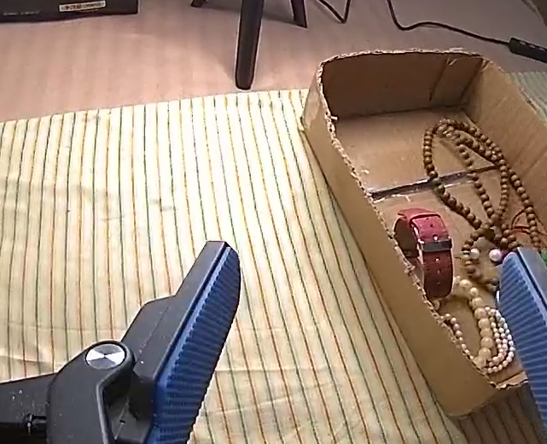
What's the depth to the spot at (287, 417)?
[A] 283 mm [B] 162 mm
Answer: A
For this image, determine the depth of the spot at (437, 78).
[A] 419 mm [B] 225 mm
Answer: A
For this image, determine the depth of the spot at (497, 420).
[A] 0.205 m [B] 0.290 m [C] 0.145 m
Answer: B
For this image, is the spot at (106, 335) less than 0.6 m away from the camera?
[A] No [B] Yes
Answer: B
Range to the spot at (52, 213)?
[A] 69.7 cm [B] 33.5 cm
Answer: B
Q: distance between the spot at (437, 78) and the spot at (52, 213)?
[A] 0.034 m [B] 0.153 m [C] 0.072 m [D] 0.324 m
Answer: D
